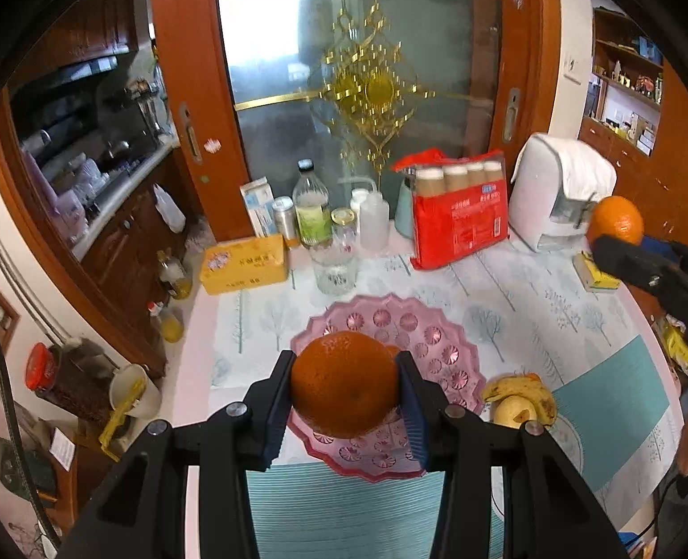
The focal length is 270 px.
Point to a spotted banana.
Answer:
(528, 386)

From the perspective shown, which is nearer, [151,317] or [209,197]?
[209,197]

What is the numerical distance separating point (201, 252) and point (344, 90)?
63.77 inches

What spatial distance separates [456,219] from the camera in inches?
19.64

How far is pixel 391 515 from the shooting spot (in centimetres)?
25.6

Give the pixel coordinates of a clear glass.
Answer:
(334, 268)

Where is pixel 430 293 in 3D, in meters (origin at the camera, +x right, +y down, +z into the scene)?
(0.168, 0.027, 0.515)

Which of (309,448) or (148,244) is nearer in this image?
(309,448)

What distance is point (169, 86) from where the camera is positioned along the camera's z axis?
0.374 meters

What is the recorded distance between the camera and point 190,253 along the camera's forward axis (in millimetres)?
1711

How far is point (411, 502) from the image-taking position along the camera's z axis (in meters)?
0.267

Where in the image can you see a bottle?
[312,210]

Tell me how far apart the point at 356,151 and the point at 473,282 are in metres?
0.391

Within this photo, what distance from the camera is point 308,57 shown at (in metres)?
0.416

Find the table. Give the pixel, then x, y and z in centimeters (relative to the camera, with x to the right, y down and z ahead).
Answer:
(522,308), at (36.6, 5.7, 47.6)

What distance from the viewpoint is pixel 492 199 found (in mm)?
523

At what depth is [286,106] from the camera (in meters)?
0.483

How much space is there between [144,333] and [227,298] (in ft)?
3.273

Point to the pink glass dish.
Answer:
[450, 366]

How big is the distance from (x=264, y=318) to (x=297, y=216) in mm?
218

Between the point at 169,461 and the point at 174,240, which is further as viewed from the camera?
the point at 174,240

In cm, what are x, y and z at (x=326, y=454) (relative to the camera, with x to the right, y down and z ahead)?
(-2.0, 20.4, 27.5)

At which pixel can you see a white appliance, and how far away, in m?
(562, 197), 0.451 m
